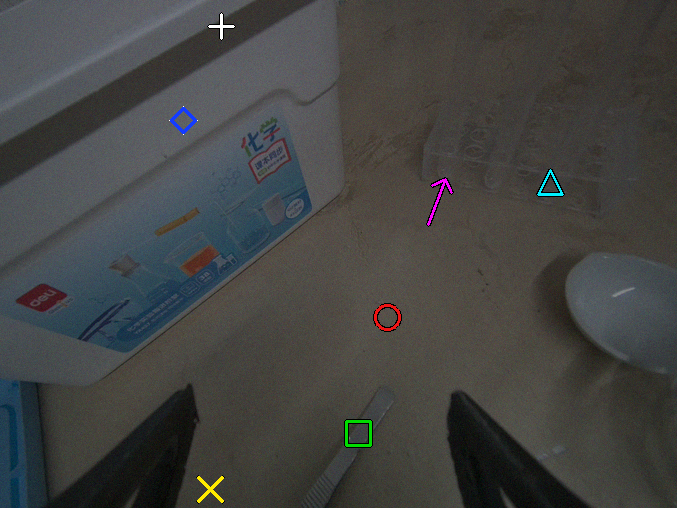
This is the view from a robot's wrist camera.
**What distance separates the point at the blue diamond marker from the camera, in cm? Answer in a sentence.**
That's 13.4 cm.

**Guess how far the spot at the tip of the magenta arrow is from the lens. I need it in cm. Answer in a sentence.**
It's 25.7 cm away.

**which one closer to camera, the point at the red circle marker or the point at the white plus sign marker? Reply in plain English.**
The point at the white plus sign marker, by the look of it.

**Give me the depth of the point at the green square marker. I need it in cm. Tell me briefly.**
Depth: 17.3 cm.

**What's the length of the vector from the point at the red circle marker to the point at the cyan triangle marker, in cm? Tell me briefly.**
Roughly 15.5 cm in a straight line.

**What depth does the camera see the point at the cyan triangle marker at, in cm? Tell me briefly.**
Maybe 22.2 cm.

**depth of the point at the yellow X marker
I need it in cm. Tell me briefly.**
17.2 cm, roughly.

